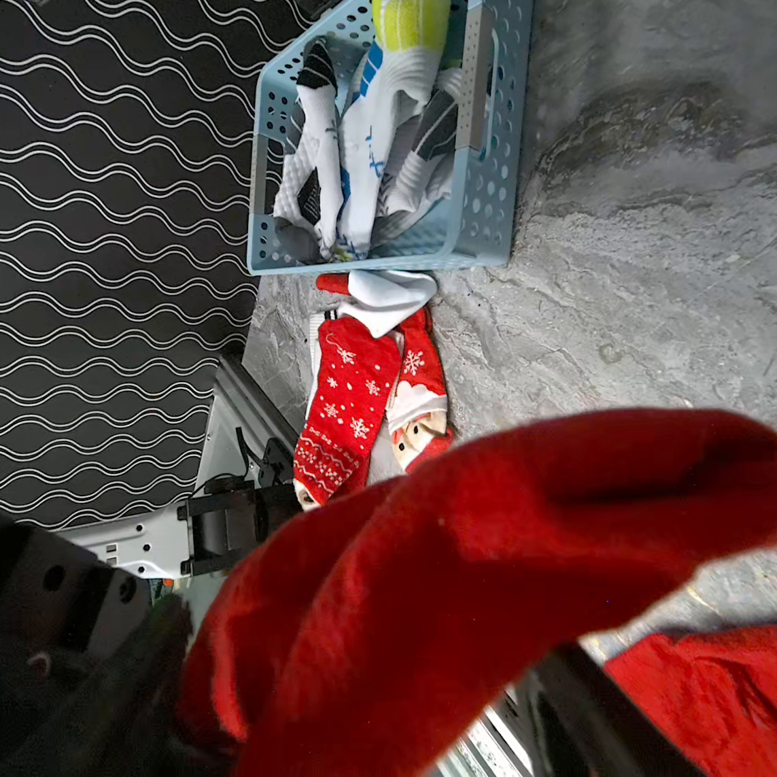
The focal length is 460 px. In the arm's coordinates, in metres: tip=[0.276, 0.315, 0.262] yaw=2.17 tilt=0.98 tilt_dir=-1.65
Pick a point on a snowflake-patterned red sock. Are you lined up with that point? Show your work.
Snowflake-patterned red sock: at (359, 359)
Where the gripper would land, going straight down: (689, 484)
Gap right in the picture: about -0.253 m
Gap up in the picture: about 0.082 m
Picture right, in the arm's axes = (cos(yaw), sin(yaw)) = (cos(2.17), sin(2.17)) = (-0.564, 0.826)
Picture up, in the arm's axes = (-sin(yaw), cos(yaw)) = (-0.826, -0.564)
Move = gap right * picture right + gap up * picture up = -0.253 * (-0.564, 0.826) + 0.082 * (-0.826, -0.564) = (0.075, -0.255) m
Goal = tip + move = (0.276, 0.315) + (0.075, -0.255) = (0.351, 0.060) m
Distance to move = sqrt(0.075^2 + (-0.255)^2) = 0.266 m
Lined up (within 0.02 m)? 0.266 >= 0.02, so no
